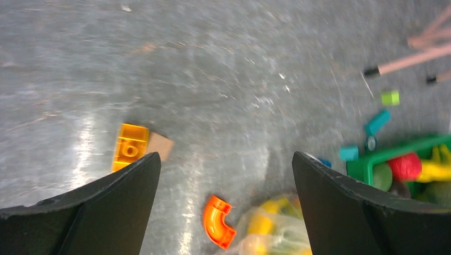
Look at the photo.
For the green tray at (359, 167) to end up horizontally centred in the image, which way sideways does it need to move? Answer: left
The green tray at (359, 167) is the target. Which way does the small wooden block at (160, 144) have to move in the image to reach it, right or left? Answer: right
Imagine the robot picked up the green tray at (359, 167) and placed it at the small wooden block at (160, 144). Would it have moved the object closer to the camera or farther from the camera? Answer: closer
